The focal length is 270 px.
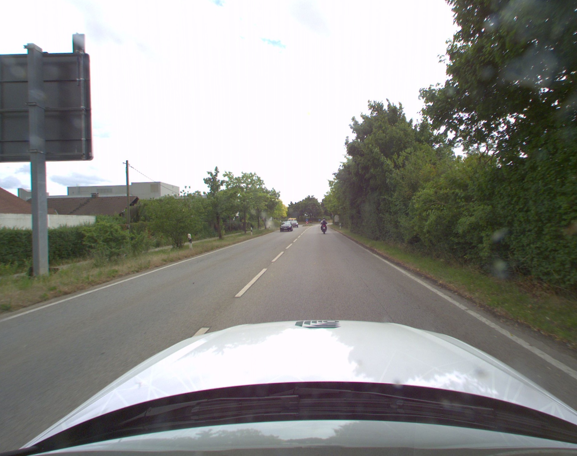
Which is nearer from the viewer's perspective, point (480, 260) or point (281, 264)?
point (480, 260)

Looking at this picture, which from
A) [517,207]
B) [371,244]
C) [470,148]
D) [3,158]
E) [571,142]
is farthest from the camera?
[371,244]

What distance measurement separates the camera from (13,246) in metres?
13.0

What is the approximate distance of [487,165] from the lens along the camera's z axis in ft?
18.5

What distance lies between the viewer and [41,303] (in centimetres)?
625

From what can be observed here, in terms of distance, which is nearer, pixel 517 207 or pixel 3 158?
pixel 517 207

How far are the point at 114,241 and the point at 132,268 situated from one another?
12.5ft

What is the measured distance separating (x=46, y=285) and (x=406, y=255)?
10.7 m

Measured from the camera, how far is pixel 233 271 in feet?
28.4

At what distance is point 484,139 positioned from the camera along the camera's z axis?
555 centimetres

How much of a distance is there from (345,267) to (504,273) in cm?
415

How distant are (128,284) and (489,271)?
31.1 ft

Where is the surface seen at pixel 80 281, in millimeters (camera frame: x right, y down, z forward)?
(-5441, 1386, 7738)

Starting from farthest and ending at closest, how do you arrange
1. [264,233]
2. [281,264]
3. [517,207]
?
[264,233]
[281,264]
[517,207]

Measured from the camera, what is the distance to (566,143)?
395 centimetres

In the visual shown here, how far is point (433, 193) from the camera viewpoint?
797 cm

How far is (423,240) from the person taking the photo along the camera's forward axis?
31.3ft

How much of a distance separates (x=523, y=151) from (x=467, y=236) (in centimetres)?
259

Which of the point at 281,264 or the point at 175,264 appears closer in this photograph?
the point at 281,264

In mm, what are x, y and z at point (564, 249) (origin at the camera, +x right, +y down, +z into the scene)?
(4603, 364, 4064)

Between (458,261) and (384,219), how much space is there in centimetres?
705

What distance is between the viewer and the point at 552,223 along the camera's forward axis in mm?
4366

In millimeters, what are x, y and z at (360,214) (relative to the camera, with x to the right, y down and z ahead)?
(5618, -1004, 20194)
